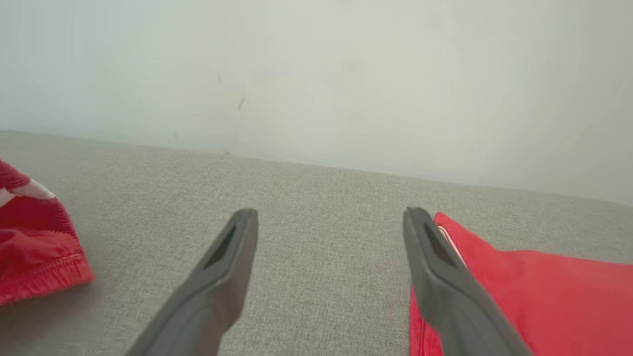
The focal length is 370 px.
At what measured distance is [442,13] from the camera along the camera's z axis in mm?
440

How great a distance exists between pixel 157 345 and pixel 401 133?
1.637 ft

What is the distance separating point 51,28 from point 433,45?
545 millimetres

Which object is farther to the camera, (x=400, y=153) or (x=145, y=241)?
(x=400, y=153)

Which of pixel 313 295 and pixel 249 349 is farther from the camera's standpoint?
pixel 313 295

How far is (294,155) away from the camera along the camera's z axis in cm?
58.6

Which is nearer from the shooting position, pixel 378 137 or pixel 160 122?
pixel 378 137

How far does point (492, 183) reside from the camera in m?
0.544

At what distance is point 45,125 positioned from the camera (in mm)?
642

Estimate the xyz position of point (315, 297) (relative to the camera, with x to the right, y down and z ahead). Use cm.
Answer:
(-0.1, 7.8, 24.1)

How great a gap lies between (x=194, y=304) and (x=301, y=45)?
46.5 centimetres

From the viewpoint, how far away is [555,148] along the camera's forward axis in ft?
1.640

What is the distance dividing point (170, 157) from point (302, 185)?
151mm

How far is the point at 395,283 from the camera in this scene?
0.834ft

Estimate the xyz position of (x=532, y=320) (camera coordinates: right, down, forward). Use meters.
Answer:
(0.122, 0.081, 0.198)

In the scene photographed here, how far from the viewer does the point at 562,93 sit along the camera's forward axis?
0.460m

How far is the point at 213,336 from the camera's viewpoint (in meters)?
0.076

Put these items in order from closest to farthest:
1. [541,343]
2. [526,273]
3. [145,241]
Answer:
1. [541,343]
2. [526,273]
3. [145,241]

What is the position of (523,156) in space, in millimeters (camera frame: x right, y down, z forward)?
(301, -32, 514)

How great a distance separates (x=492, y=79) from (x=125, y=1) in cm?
50.3

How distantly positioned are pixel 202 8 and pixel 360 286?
424 millimetres

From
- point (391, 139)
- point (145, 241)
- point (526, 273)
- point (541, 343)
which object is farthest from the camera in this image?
point (391, 139)

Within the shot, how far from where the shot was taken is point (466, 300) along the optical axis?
0.074m
